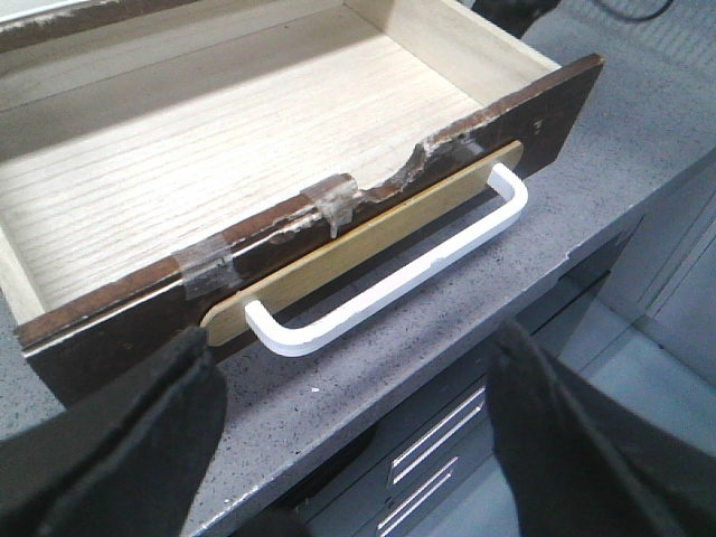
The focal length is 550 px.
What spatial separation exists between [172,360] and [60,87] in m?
0.334

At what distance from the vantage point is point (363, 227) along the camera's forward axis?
10.06 inches

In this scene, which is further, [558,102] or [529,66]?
[529,66]

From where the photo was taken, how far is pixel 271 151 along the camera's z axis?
343mm

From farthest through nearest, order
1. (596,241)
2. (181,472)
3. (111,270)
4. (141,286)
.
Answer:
(596,241)
(111,270)
(141,286)
(181,472)

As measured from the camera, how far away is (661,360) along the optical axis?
133.3cm

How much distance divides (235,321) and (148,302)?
47 millimetres

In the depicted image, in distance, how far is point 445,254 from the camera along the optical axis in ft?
0.859

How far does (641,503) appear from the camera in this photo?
6.6cm

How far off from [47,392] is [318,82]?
0.906ft

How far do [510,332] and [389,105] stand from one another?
300mm

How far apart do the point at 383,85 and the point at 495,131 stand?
13.8 cm

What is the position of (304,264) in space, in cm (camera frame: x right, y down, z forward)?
(-2.4, 0.9, 24.2)

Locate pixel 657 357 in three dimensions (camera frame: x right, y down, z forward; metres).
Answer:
(0.722, 0.275, 1.339)

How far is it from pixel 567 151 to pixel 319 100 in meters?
0.289

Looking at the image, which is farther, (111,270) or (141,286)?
(111,270)

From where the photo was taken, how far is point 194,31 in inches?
15.39

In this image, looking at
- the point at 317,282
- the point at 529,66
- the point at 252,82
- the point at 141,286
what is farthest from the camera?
the point at 252,82

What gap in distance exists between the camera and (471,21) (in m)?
0.366

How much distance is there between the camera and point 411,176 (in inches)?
10.29

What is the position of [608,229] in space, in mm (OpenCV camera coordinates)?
(221, -12, 489)

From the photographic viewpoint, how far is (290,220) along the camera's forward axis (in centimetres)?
22.4

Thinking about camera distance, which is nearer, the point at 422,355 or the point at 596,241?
the point at 422,355
